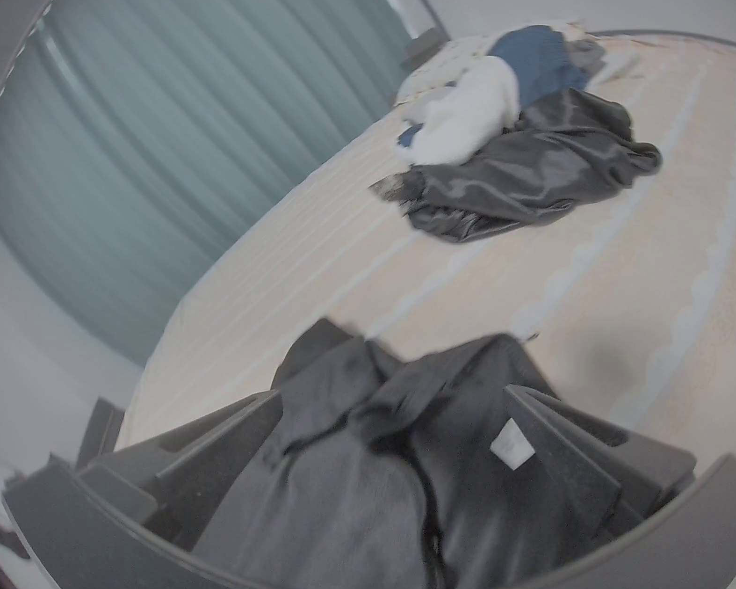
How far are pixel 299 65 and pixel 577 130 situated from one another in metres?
1.48

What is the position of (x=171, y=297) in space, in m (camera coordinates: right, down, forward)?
(-1.451, 0.049, 1.522)

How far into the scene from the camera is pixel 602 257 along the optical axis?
11.4 centimetres

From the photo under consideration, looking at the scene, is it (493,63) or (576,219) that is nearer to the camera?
(576,219)

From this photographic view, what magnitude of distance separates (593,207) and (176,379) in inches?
29.28

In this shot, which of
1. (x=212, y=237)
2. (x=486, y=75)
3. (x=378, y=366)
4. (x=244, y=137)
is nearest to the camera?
(x=378, y=366)

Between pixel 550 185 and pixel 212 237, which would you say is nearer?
pixel 550 185

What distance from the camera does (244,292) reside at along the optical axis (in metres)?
0.49

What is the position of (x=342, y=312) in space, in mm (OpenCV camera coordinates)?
(-26, 18, 243)

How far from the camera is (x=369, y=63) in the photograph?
103.4cm

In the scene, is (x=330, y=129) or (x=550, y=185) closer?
(x=550, y=185)

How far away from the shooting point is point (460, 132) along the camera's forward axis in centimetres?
19.4

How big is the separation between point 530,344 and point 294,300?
0.28 meters

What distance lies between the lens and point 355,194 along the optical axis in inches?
17.17

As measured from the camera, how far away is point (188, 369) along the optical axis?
444 mm

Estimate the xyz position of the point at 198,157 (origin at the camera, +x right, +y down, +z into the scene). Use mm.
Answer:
(-980, -746, 1087)

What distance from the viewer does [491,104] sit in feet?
0.58

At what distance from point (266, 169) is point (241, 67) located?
59.8 centimetres

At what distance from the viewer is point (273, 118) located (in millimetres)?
1087

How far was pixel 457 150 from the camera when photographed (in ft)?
0.65

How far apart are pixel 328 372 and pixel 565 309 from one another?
16.4 cm

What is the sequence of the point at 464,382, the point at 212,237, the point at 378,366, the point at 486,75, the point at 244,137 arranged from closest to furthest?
1. the point at 464,382
2. the point at 378,366
3. the point at 486,75
4. the point at 244,137
5. the point at 212,237

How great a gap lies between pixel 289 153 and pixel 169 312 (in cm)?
149.1
